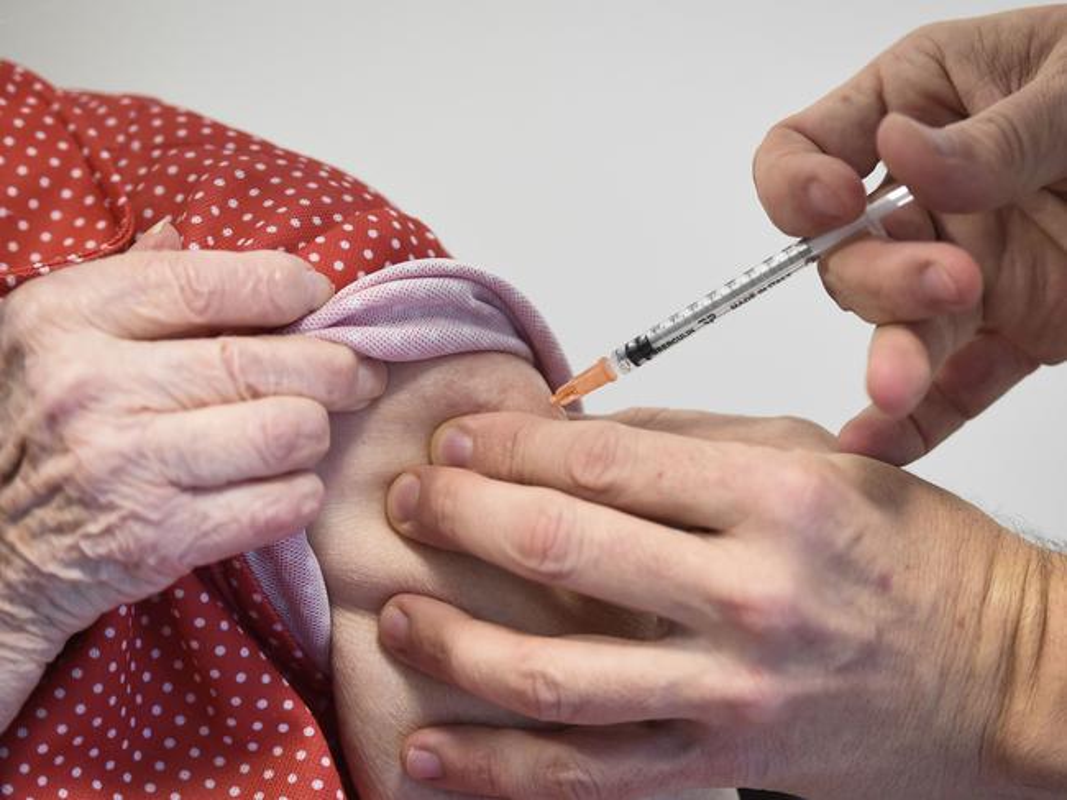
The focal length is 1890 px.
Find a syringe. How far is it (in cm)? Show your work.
Pixel: (726, 301)
Opposite edges: (552, 400), (910, 193)
Size in pixels = √((910 - 552)² + (400 - 193)²) = 414 px
Real size ≈ 10.4 cm
Distance = focal length · real size / size in pixels = 1890 · 10.4 / 414 = 47.5 cm
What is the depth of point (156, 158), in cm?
51.9
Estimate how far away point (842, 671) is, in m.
0.443
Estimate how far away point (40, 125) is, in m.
0.515
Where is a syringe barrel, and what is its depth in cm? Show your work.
Pixel: (711, 308)
Opposite edges: (614, 365), (810, 248)
Size in pixels = √((810 - 614)² + (365 - 248)²) = 228 px
Real size ≈ 5.8 cm
Distance = focal length · real size / size in pixels = 1890 · 5.8 / 228 = 48.1 cm
